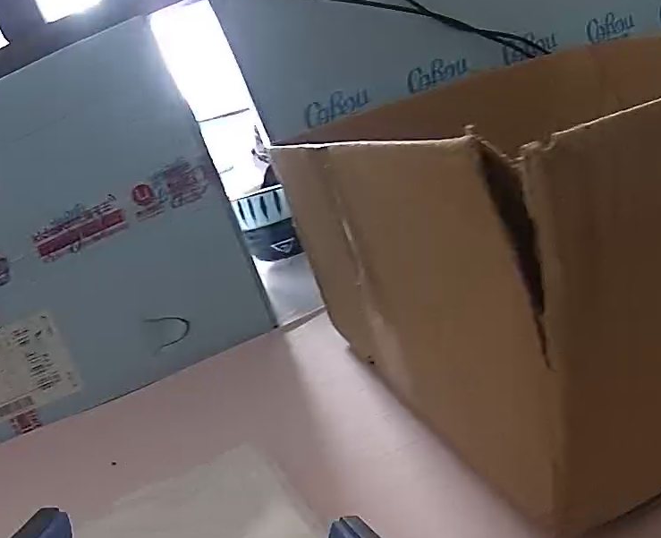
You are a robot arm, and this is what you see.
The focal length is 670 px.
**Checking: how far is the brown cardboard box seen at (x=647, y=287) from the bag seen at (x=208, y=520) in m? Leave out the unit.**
0.238

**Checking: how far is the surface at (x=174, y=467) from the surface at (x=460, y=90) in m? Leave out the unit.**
0.335

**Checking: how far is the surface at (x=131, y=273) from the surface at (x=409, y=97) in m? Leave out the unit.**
0.256

